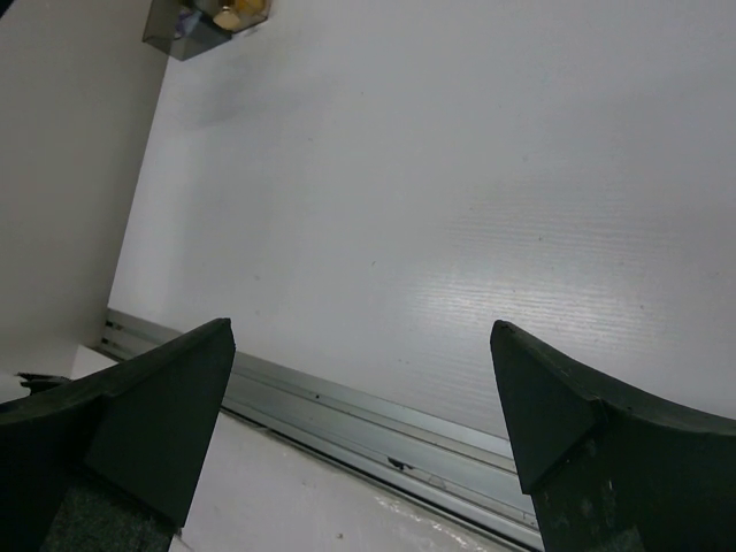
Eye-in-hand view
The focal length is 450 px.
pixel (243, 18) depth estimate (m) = 0.597
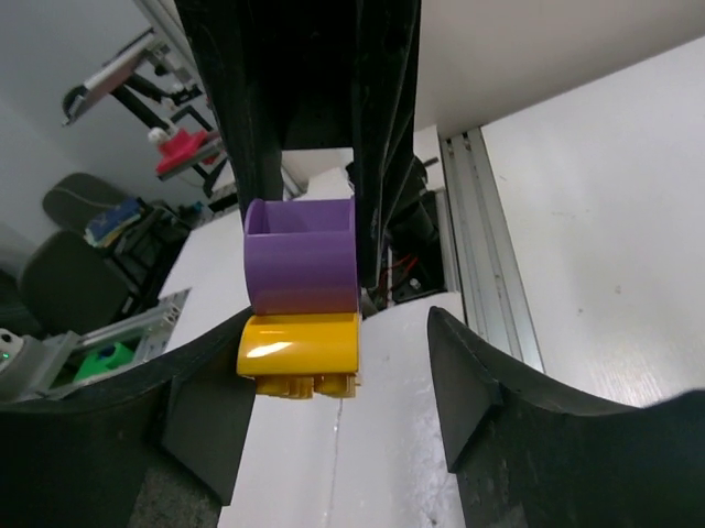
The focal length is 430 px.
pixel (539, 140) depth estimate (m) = 0.617
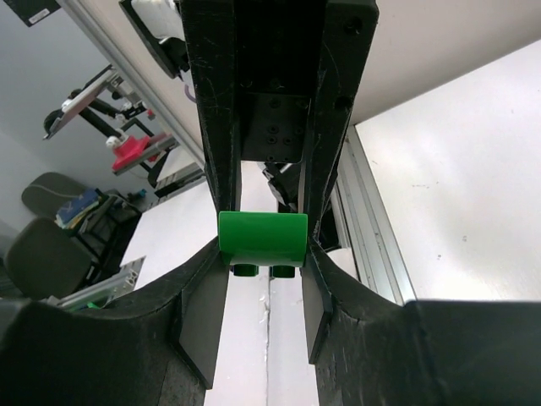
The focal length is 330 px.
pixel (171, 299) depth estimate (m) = 0.077
